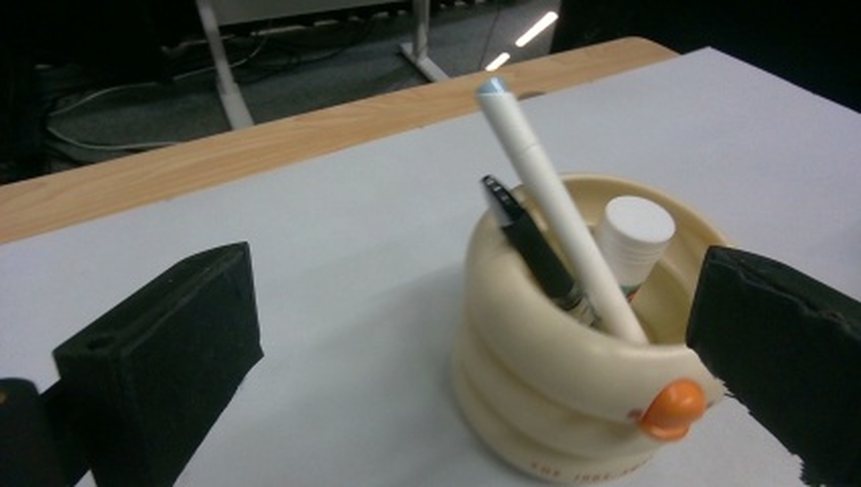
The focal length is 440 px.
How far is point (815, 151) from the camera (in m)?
0.386
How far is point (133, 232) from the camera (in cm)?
27.7
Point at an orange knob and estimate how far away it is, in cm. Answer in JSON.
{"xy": [671, 406], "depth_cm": 12.2}
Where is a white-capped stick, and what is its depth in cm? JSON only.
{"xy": [634, 234], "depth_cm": 15.6}
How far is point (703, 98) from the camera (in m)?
0.441
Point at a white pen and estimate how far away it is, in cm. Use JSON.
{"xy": [555, 203], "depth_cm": 15.6}
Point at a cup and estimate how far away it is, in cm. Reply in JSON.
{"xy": [549, 376], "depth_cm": 13.5}
